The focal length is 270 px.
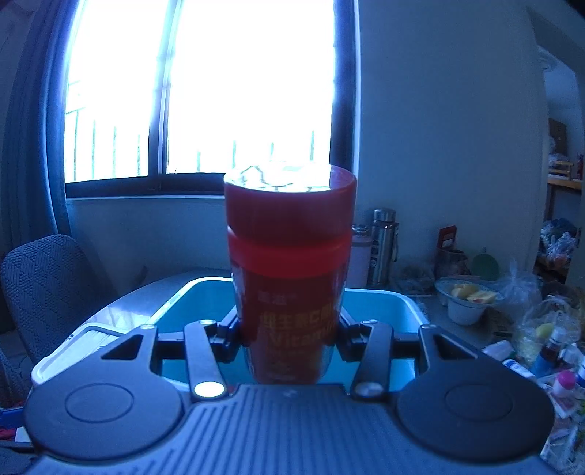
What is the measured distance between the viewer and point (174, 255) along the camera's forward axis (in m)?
0.911

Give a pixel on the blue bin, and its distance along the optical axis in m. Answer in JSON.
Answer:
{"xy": [380, 303], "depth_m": 0.370}

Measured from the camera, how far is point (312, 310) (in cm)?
8.7

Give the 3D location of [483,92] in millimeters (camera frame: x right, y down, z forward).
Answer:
(689, -545, 673)

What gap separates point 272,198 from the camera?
0.070 metres

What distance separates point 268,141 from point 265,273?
980mm

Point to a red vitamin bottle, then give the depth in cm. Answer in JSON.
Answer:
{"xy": [289, 256], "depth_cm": 7.7}

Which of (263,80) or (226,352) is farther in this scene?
(263,80)

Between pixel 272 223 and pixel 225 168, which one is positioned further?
pixel 225 168

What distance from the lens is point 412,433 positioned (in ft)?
0.127

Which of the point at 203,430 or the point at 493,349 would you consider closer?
the point at 203,430

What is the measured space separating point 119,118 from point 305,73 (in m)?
0.835

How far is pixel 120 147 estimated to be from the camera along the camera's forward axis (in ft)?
3.241

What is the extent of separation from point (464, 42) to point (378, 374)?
1130 mm

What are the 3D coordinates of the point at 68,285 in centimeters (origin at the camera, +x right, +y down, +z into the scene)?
(-79.5, 14.4, 72.6)

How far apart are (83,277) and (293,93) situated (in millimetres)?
1054

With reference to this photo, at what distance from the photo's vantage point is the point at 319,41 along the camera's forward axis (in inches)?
33.06

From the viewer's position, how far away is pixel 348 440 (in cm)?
3.9

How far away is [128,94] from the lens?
3.002ft
